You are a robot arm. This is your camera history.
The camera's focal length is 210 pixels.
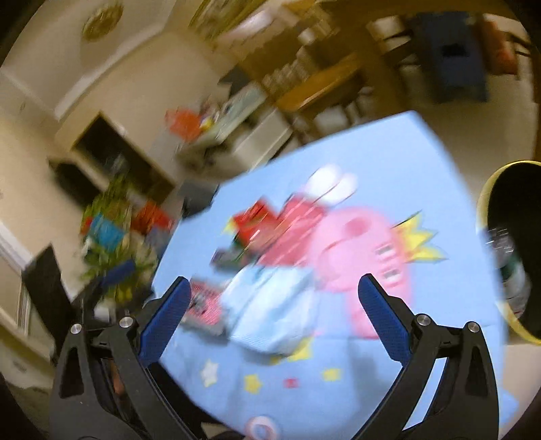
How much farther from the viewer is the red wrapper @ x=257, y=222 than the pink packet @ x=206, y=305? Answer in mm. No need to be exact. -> 89mm.
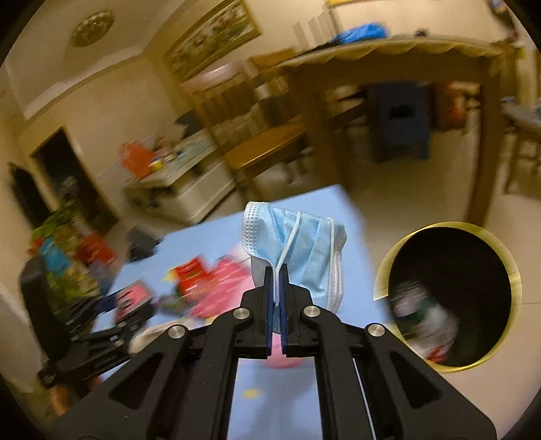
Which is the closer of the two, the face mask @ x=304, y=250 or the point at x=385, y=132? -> The face mask @ x=304, y=250.
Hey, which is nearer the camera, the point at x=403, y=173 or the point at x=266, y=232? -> The point at x=266, y=232.
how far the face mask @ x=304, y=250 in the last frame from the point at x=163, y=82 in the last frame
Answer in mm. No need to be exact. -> 4066mm.
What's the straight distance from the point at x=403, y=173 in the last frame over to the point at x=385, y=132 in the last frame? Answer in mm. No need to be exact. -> 281mm.
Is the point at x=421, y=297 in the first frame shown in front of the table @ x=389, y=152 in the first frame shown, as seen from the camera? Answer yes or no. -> Yes.
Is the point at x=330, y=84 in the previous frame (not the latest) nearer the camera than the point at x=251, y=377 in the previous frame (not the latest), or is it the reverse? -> The point at x=251, y=377 in the previous frame (not the latest).
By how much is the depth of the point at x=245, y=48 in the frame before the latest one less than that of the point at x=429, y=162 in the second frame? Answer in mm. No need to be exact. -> 257mm.
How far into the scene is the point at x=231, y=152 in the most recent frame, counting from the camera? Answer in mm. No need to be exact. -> 1085mm.
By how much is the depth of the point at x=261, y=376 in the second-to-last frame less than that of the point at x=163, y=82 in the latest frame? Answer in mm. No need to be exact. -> 2562mm.
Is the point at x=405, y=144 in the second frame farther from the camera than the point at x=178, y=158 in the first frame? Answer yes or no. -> No.
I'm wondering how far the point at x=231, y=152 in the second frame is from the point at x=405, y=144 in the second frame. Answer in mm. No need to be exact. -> 1101mm.
